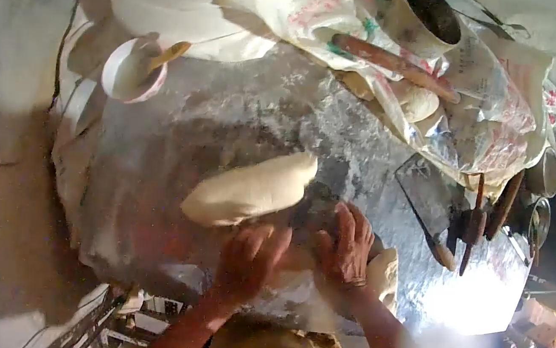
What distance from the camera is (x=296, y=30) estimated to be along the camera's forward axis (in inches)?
15.81

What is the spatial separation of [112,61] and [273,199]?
40.2 centimetres

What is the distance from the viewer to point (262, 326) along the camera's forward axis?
488 millimetres

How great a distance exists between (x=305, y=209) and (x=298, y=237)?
5.2cm

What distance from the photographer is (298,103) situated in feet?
1.599

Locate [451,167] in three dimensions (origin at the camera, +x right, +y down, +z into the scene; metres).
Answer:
(0.392, -0.021, 0.495)

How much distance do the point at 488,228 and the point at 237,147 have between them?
667mm

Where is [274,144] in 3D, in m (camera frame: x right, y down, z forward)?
(-0.007, -0.054, 0.486)

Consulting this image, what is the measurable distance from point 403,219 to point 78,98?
798mm

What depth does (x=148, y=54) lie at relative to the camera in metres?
0.405

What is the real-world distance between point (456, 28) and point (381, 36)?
16.8cm

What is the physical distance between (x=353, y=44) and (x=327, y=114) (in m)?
0.146

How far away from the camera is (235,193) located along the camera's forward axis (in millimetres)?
400

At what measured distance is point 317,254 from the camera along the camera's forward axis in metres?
0.465

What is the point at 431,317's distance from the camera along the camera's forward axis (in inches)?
19.50

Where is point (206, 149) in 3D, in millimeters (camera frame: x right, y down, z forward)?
(-134, -47, 478)

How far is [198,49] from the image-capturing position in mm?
438

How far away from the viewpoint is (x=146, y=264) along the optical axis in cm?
49.3
